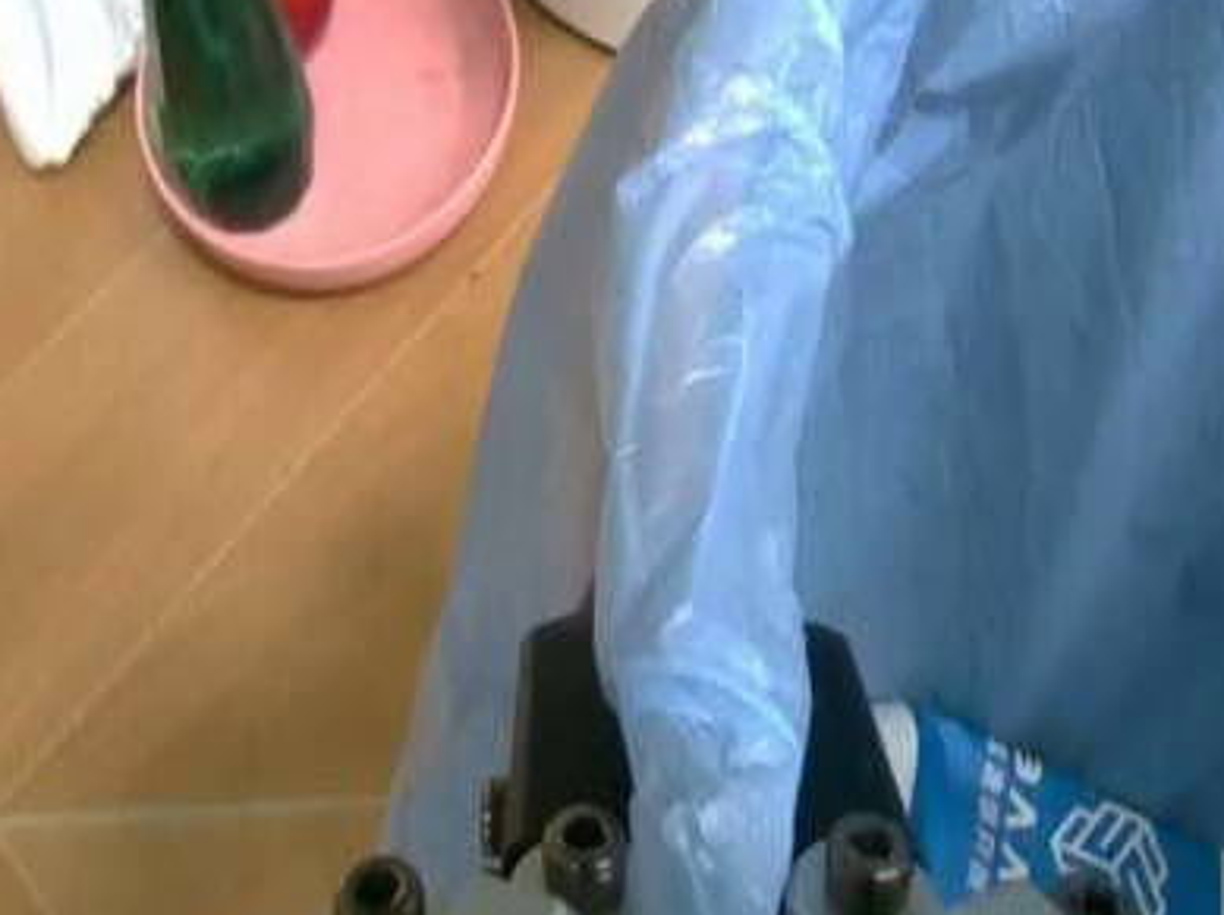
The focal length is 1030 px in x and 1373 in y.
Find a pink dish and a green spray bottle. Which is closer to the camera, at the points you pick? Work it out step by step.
Pink dish: pixel (413, 139), depth ≈ 57.5 cm
Green spray bottle: pixel (221, 58), depth ≈ 49.2 cm
Depths: 49.2 < 57.5
Answer: green spray bottle
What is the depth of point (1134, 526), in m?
0.226
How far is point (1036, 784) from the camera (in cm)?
25.2
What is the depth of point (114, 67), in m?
0.558
